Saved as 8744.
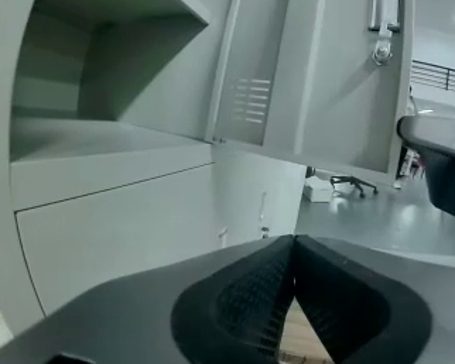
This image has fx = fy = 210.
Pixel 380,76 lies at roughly 8.0 inches from the camera.
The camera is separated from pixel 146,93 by 15.4 inches.
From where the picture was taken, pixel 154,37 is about 14.2 inches away.
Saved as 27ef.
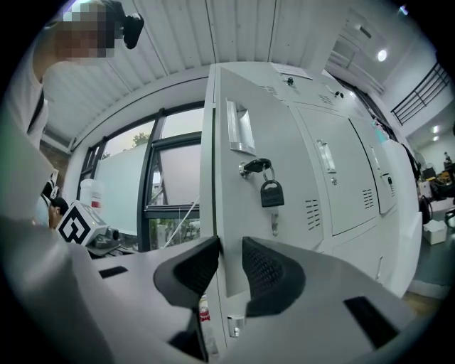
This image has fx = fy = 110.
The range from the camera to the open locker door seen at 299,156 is 8.2 inches.
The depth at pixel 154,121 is 56.2 inches.
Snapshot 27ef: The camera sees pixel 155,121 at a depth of 49.1 inches.
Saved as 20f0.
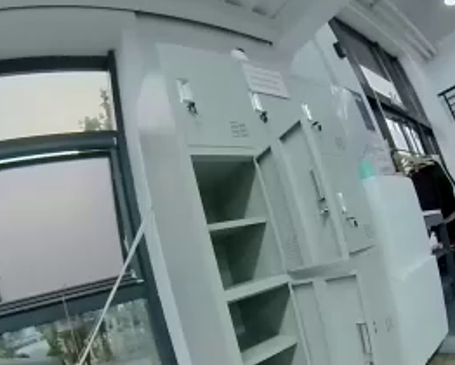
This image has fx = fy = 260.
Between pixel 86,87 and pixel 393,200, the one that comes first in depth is pixel 393,200.
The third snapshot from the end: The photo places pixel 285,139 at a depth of 10.9 inches.
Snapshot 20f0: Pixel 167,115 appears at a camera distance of 37.1 inches.
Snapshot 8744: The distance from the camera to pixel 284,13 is 9.4 inches.
